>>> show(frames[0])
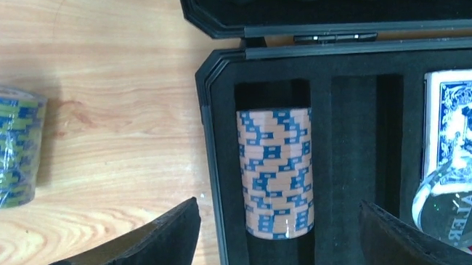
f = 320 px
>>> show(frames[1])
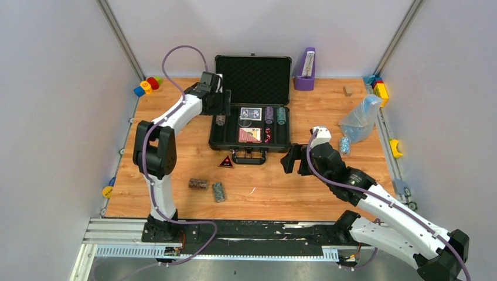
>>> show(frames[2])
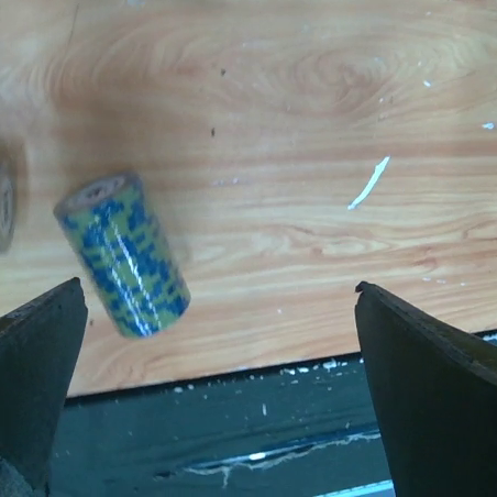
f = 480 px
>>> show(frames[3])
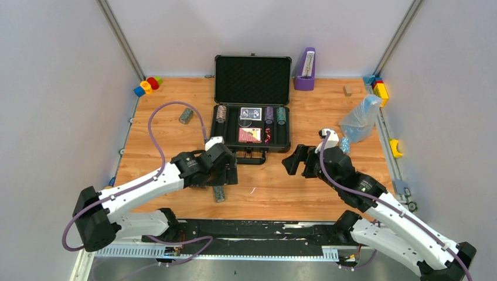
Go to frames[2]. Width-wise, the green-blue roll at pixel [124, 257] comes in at 0.036 meters.
